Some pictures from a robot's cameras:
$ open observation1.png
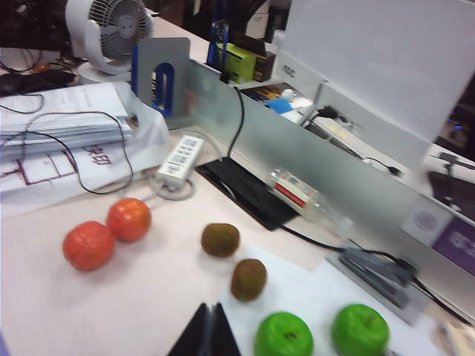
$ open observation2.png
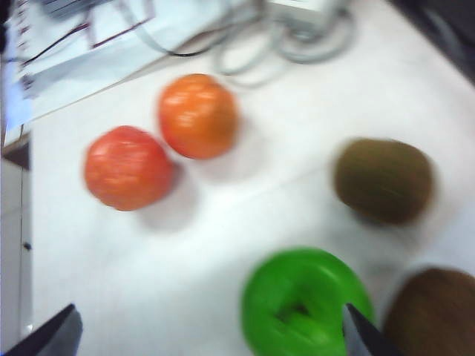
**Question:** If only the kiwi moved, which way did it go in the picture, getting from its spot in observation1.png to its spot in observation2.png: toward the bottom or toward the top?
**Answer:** toward the top

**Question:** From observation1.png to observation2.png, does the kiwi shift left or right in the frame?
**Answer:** right

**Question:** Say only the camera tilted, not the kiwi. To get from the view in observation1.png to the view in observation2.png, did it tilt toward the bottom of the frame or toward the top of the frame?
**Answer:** toward the bottom of the frame

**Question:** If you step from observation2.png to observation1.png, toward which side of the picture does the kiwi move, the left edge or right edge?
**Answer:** left edge

